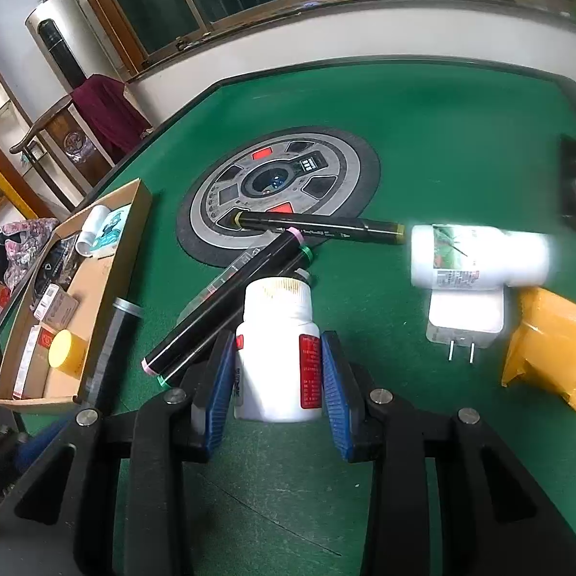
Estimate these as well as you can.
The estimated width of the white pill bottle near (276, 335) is 3.1 centimeters.
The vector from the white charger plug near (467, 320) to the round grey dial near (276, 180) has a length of 23.0 centimeters.
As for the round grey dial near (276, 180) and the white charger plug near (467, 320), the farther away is the round grey dial.
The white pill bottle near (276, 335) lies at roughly 10.6 centimeters from the camera.
